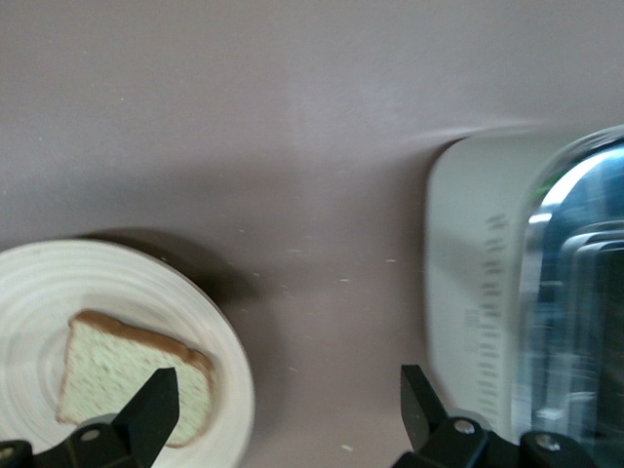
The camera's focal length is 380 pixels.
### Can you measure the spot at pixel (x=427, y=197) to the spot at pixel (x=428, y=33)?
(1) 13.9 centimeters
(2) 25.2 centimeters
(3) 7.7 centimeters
(1) 13.9 centimeters

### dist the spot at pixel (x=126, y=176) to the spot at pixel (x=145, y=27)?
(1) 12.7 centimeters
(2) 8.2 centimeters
(1) 12.7 centimeters

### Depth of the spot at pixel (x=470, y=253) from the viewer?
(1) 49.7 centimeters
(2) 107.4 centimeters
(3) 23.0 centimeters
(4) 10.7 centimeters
(3) 23.0 centimeters

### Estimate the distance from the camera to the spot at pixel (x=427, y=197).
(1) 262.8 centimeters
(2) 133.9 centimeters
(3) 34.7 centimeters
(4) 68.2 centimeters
(3) 34.7 centimeters

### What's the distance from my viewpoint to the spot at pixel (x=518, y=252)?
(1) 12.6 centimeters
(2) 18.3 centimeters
(2) 18.3 centimeters

